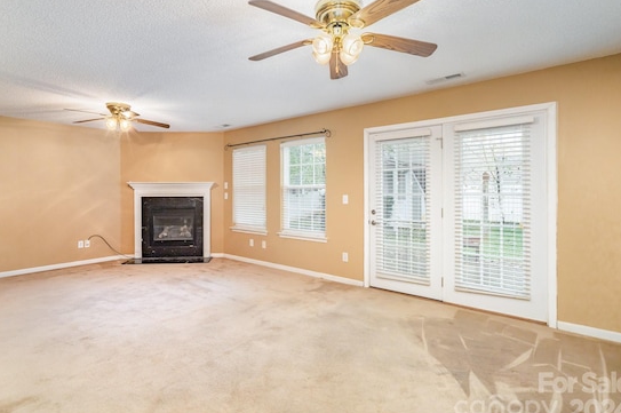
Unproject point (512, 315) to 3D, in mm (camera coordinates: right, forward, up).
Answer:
(2015, 3470, -1083)

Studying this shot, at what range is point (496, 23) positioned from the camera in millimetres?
2360

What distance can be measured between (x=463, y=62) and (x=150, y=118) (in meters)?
4.41

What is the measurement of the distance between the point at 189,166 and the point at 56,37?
3.97 meters

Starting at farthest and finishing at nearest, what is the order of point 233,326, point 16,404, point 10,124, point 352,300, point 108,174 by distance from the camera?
point 108,174, point 10,124, point 352,300, point 233,326, point 16,404

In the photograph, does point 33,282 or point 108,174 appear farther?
point 108,174

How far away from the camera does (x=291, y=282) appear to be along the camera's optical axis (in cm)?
467

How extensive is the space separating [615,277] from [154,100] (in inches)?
200

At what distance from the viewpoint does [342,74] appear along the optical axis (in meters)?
2.44

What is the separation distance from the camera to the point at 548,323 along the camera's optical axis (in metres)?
3.29

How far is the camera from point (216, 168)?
20.6 feet

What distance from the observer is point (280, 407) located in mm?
1961

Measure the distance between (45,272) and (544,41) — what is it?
689 centimetres

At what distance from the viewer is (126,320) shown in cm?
318

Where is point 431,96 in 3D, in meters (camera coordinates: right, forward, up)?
(1.40, 3.89, 1.29)

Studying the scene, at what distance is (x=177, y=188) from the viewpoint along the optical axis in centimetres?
605

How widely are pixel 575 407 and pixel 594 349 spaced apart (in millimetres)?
1051

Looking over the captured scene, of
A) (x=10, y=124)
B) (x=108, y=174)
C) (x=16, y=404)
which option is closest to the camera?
(x=16, y=404)

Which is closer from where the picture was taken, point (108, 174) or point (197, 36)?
point (197, 36)

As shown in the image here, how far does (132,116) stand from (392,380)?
419 cm

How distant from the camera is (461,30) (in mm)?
2446

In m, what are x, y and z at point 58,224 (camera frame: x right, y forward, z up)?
(-4.23, 5.27, -0.30)

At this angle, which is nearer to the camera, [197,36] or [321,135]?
[197,36]
